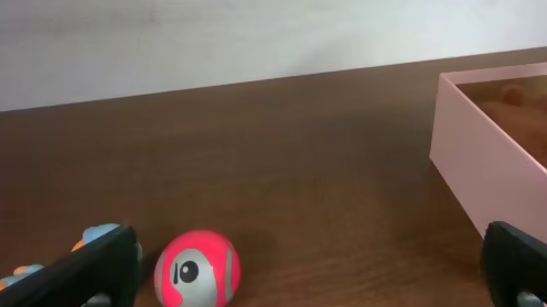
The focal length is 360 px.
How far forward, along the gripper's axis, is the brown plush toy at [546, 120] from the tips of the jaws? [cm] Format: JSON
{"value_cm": 20.1}
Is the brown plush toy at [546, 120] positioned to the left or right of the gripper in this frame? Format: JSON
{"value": "right"}
